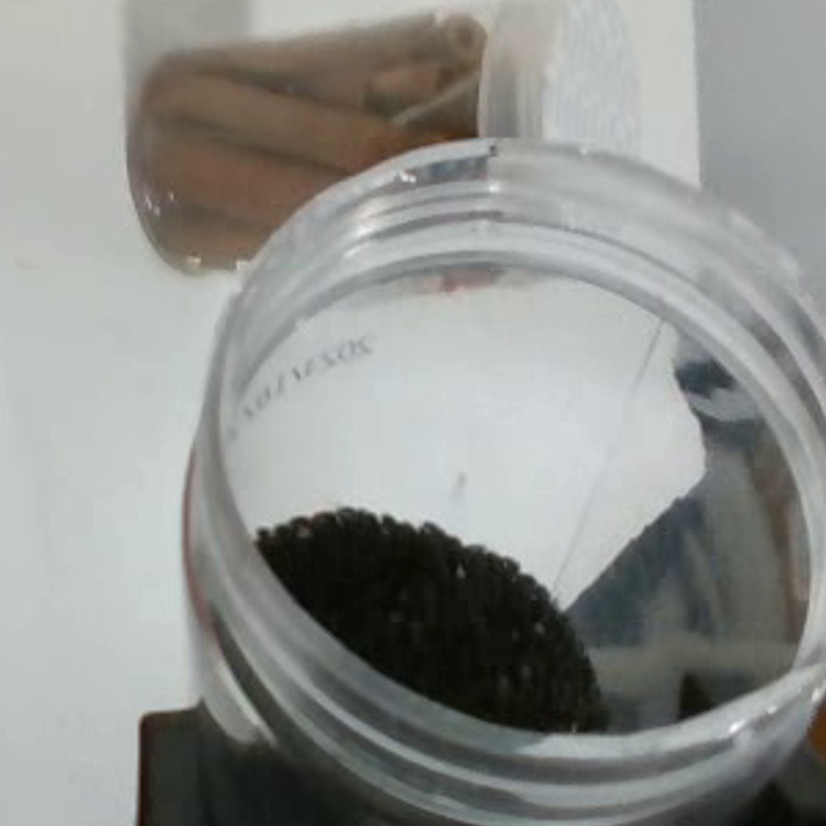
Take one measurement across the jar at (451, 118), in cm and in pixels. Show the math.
Real size ≈ 13.0 cm
Edge pixels: (131, 169), (637, 90)
Size in the image = sqrt((637 - 131)^2 + (169 - 90)^2) = 512 px
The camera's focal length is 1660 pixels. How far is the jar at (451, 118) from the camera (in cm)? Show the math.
Depth = focal length * real size / size in the image = 1660 * 13.0 / 512 = 42.1 cm
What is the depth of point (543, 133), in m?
0.38
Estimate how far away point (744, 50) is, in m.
1.09
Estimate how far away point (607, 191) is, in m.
0.18
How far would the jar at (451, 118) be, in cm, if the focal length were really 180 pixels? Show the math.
Depth = focal length * real size / size in the image = 180 * 13.0 / 512 = 4.6 cm
